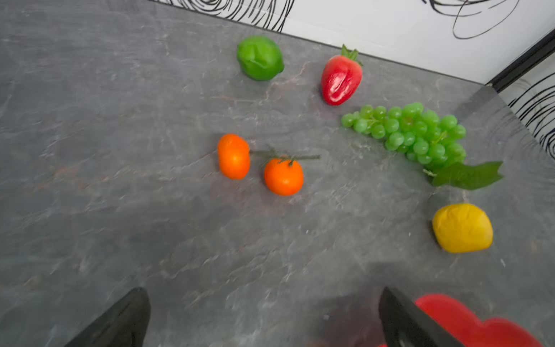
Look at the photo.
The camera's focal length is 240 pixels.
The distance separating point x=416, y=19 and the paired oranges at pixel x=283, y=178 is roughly 48.3 centimetres.
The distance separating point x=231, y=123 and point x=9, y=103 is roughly 21.1 centimetres.
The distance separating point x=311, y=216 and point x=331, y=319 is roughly 9.0 centimetres.
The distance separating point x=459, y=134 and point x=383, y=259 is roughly 20.4 centimetres.
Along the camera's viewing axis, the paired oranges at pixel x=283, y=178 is 24.6 centimetres out.
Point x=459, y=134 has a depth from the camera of 34.2 centimetres.
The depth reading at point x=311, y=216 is 26.8 centimetres.
